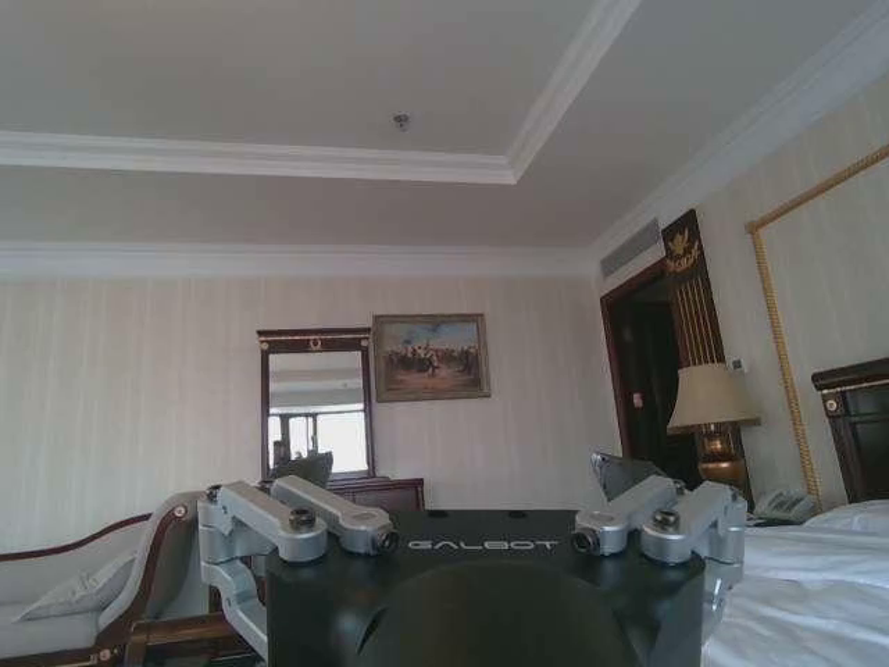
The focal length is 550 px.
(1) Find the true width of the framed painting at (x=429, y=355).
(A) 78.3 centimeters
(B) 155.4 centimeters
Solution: A
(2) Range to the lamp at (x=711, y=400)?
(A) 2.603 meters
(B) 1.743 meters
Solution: A
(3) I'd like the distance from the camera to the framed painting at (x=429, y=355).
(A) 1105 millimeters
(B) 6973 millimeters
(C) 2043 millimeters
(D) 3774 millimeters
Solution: D
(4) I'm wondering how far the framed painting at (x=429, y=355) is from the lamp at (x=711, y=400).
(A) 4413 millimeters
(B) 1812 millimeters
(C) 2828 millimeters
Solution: B
